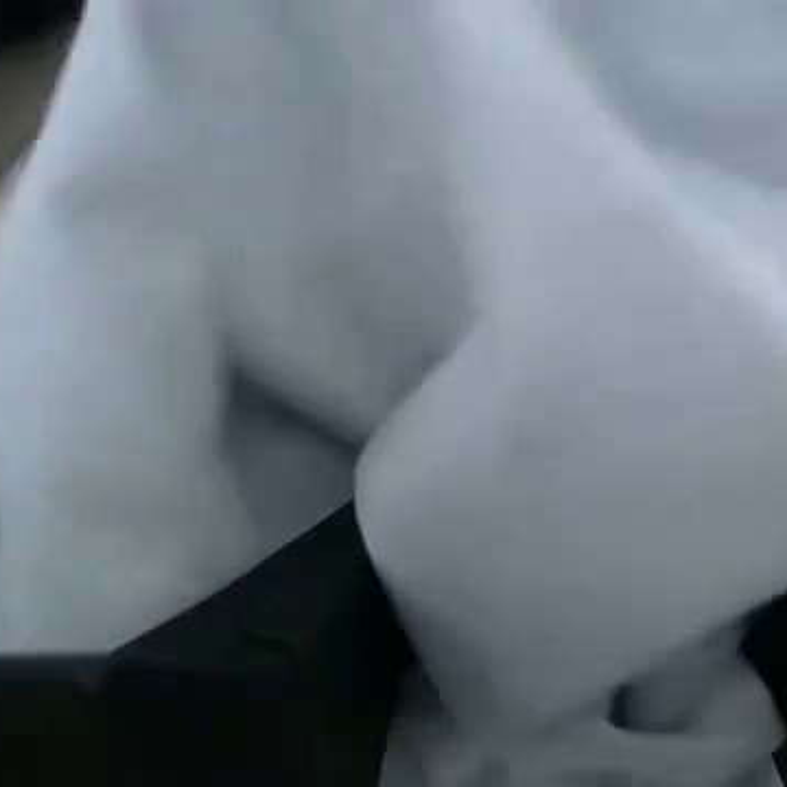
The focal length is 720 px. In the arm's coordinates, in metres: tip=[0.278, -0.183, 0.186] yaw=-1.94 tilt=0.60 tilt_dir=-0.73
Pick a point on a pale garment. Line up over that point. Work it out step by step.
Pale garment: pixel (536, 613)
Spot straight below the gripper: (559, 514)
Error right in the picture ≈ -0.012 m
Error up in the picture ≈ -0.012 m
Picture right, in the arm's axes = (cos(yaw), sin(yaw)) = (cos(-1.94), sin(-1.94)) = (-0.361, -0.933)
Picture up, in the arm's axes = (-sin(yaw), cos(yaw)) = (0.933, -0.361)
Move = error right * picture right + error up * picture up = -0.012 * (-0.361, -0.933) + (-0.012) * (0.933, -0.361) = (-0.007, 0.016) m
Target = tip + move = (0.278, -0.183) + (-0.007, 0.016) = (0.271, -0.167) m
Distance to move = sqrt((-0.007)^2 + 0.016^2) = 0.017 m
Already lined up (within 0.02 m)? 0.017 < 0.02, so yes
